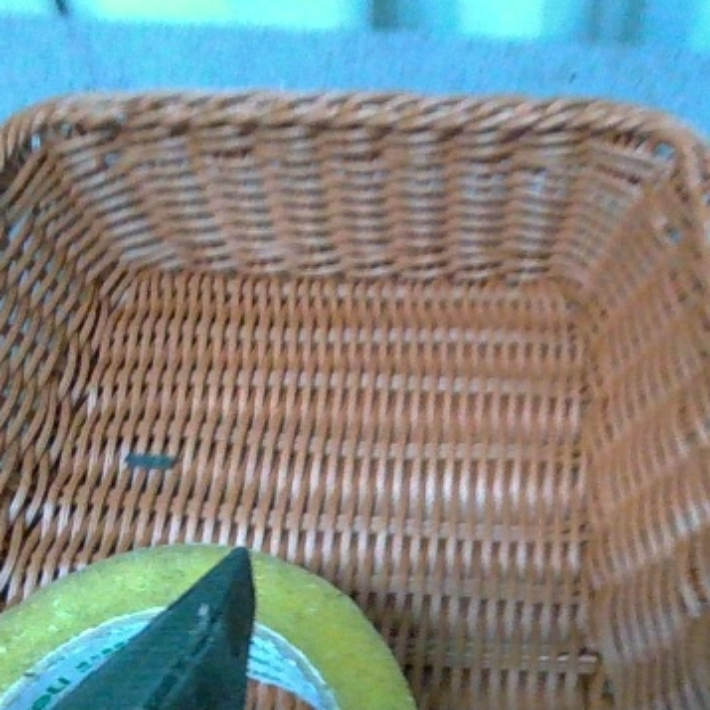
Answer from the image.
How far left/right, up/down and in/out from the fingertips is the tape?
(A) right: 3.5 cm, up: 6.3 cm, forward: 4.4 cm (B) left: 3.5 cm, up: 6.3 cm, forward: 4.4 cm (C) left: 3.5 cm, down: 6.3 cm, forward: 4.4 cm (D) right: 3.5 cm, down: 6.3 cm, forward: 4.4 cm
(C)
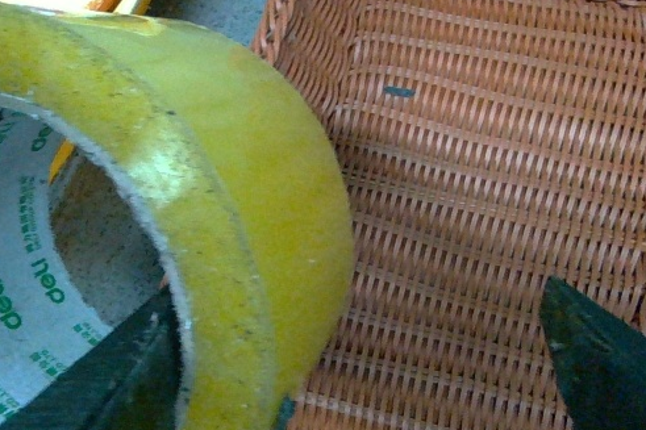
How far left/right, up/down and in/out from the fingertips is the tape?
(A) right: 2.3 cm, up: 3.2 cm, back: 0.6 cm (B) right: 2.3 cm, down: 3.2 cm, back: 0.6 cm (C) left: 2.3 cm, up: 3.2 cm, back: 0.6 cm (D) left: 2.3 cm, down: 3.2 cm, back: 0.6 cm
(C)
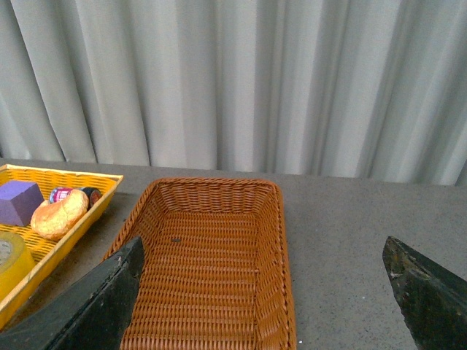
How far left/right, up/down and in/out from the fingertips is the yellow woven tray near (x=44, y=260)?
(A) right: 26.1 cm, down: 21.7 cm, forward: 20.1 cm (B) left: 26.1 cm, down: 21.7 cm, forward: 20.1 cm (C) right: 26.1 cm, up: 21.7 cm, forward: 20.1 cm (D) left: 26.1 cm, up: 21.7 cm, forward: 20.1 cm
(B)
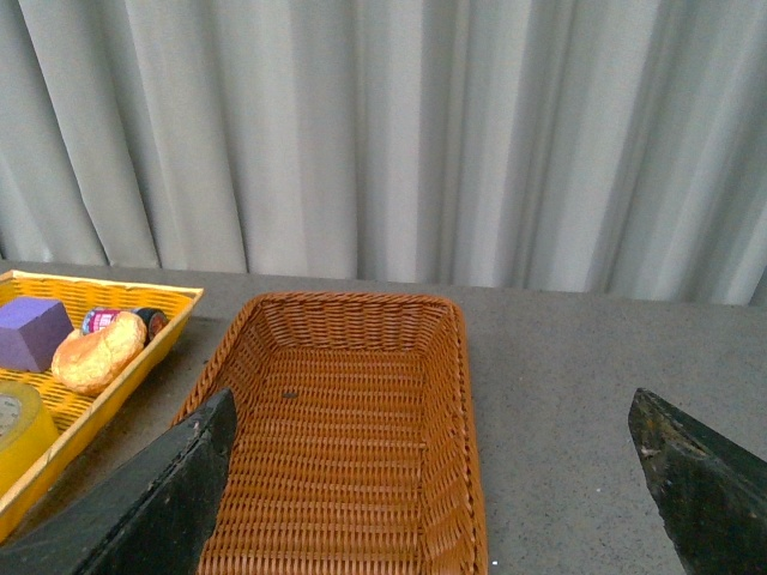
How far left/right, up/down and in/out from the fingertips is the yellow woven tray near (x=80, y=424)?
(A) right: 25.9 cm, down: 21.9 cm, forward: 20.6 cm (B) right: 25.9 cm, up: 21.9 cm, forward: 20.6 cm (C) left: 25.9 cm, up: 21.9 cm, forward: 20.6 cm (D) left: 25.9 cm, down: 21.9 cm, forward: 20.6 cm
(D)
